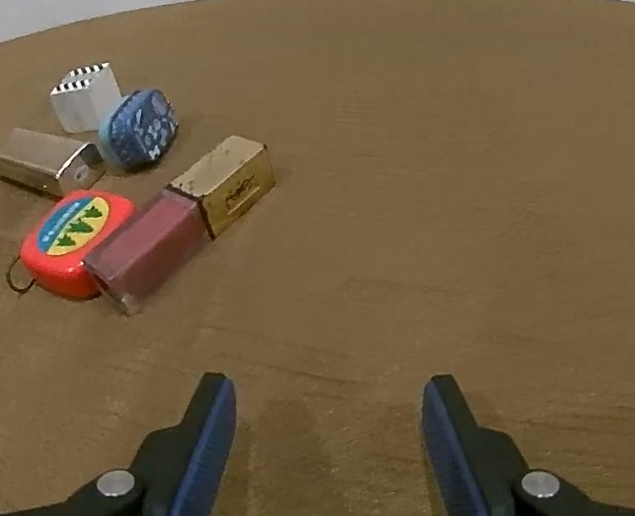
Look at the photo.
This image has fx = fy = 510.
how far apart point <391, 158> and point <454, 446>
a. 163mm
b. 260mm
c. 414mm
a.
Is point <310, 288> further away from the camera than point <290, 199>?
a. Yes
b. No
b.
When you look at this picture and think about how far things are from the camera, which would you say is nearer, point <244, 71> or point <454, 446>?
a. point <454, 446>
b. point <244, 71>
a.
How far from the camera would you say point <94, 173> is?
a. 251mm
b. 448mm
a.
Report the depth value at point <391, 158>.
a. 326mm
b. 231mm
b.
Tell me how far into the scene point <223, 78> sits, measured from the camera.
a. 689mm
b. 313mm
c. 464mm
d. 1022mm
b.
